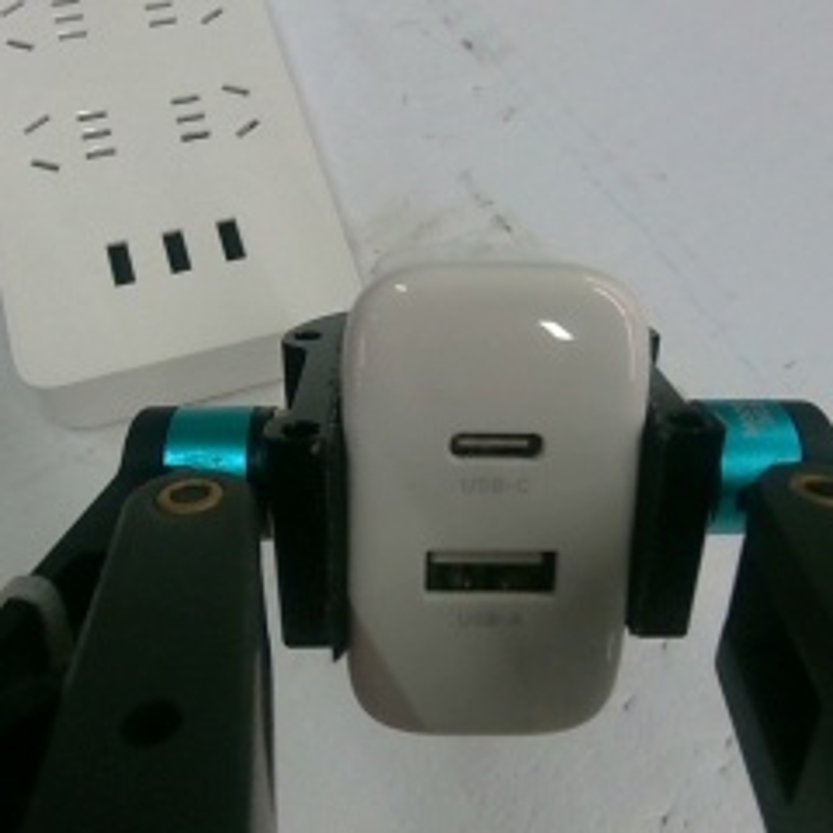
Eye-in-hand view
What's the depth of the white charger in this frame? Answer in a sentence.
That's 3.4 inches.
What size is the white charger along its longest edge? Tell me briefly.
2.3 inches.
Can you estimate how wide the white charger actually is? Answer in a sentence.
It's about 1.3 inches across.
How far from the camera would you say the power strip is? Tell me briefly.
Close to 7.7 inches.
